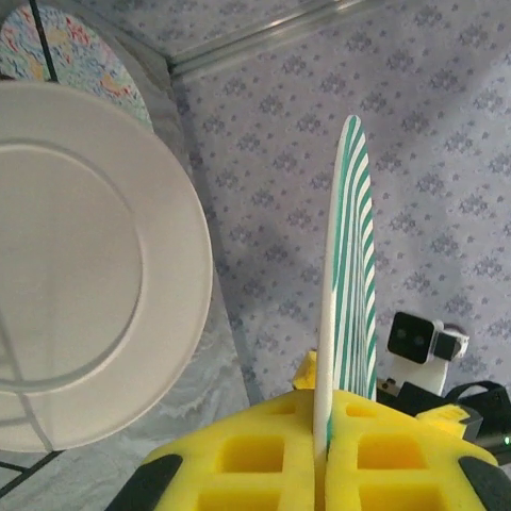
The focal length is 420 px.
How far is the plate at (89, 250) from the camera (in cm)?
28.4
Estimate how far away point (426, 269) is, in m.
0.79
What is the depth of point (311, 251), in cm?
83.5
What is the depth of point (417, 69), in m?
0.76
